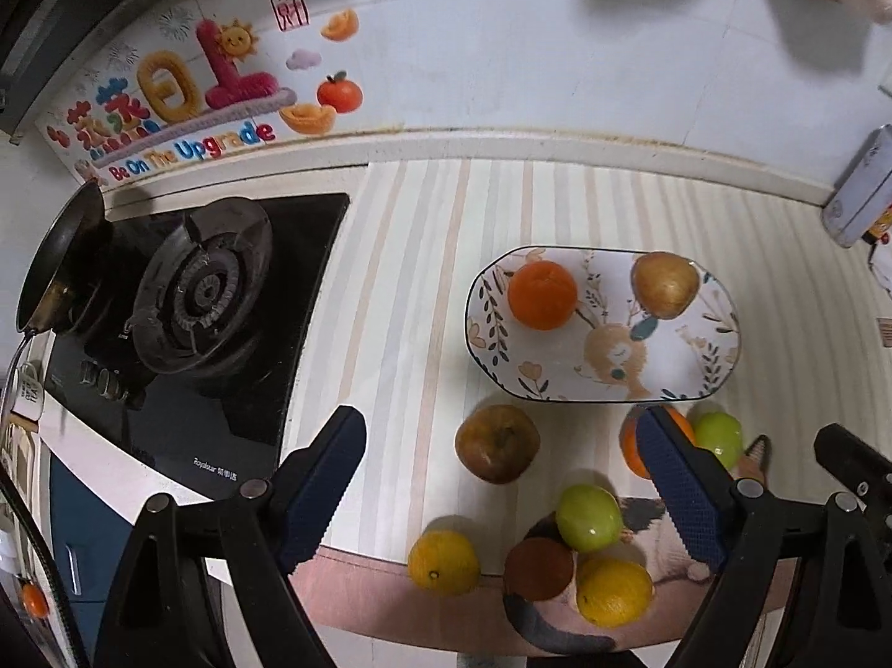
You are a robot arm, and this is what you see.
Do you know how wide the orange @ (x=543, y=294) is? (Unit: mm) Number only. 61
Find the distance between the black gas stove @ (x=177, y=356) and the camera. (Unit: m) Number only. 0.321
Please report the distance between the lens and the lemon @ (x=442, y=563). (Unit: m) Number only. 0.227
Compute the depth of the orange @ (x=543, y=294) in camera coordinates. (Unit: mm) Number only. 325
